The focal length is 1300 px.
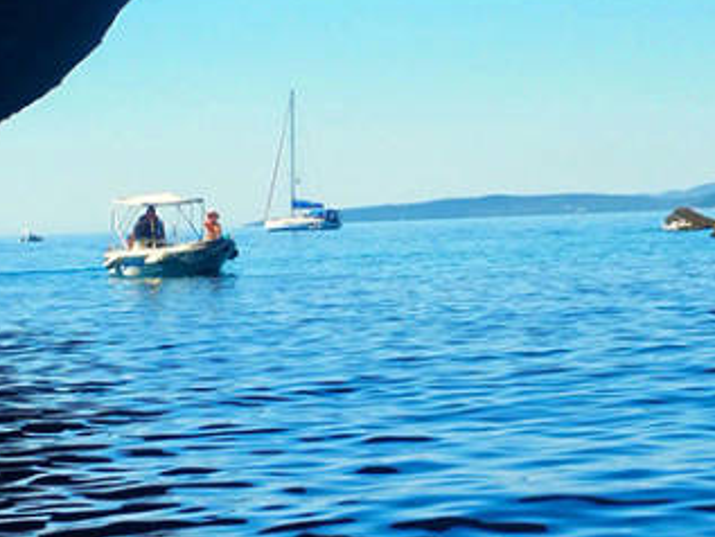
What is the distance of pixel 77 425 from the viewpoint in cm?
1437

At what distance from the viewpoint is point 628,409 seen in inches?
502

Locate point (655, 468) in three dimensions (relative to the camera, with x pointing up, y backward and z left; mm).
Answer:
(-1507, -9581, -2211)

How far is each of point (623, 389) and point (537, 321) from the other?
1103 cm

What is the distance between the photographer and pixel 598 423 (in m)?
12.0

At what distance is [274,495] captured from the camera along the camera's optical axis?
967 centimetres

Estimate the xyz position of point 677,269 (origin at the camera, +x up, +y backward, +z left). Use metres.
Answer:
(-0.11, -43.24, -10.82)

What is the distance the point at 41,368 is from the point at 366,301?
15363 millimetres

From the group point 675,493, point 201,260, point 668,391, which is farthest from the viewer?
point 201,260

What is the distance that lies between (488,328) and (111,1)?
9.94m

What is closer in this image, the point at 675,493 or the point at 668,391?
the point at 675,493

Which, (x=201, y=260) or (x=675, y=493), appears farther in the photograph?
(x=201, y=260)

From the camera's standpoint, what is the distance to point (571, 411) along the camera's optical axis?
12896mm

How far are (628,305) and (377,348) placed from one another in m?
8.71

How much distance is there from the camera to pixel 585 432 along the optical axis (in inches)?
456

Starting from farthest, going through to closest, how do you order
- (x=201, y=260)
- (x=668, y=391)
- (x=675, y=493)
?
(x=201, y=260), (x=668, y=391), (x=675, y=493)

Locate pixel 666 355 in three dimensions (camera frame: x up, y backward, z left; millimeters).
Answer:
(-1220, -17459, -4200)

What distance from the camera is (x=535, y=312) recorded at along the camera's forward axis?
2795 centimetres

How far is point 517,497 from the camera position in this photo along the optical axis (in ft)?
29.3

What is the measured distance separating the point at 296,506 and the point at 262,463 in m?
1.93

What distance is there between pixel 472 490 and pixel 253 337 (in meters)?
15.8

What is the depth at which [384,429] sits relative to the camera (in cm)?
1258
